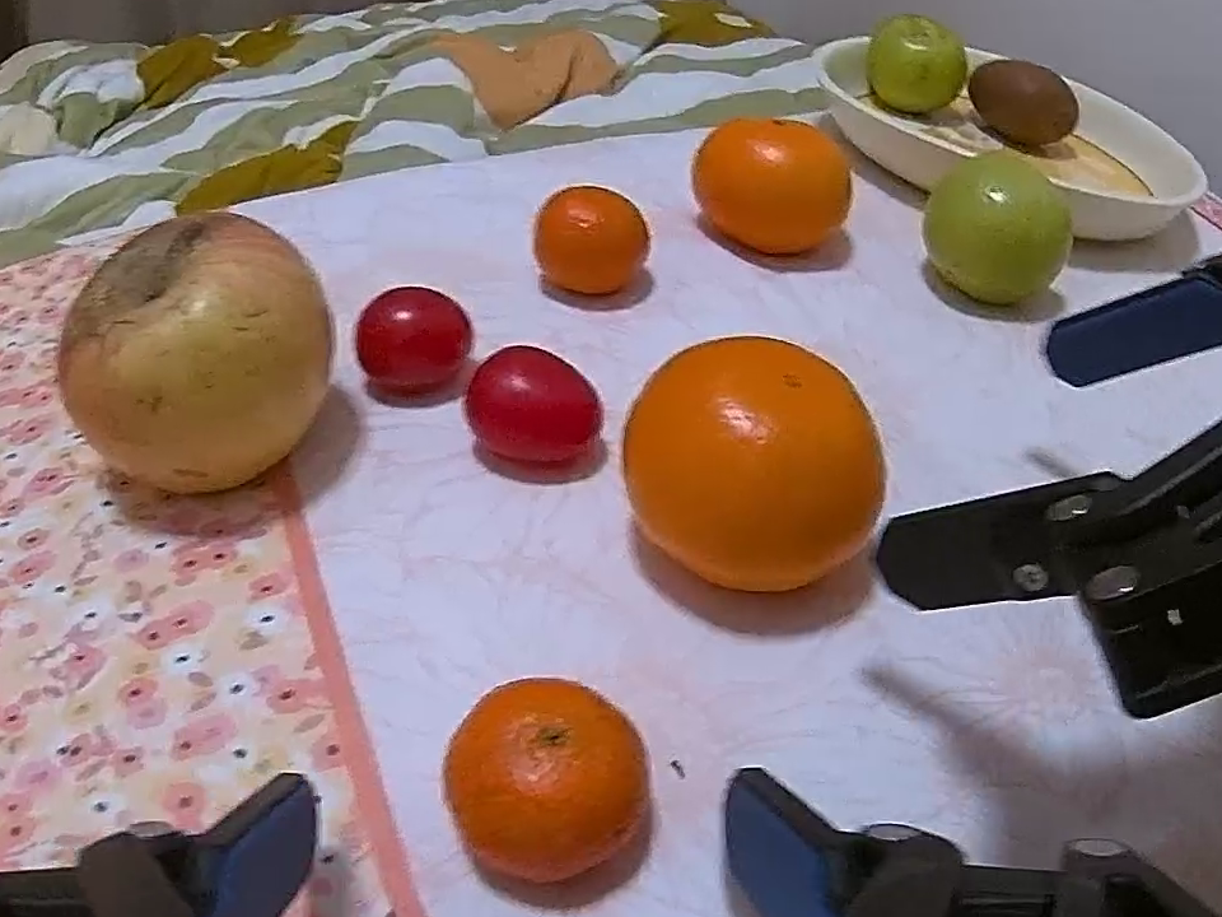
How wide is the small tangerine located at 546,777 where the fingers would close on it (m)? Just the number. 0.035
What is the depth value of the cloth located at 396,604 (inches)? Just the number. 8.4
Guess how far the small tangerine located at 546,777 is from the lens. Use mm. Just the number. 152
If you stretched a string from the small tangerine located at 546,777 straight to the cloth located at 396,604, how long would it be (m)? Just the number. 0.073
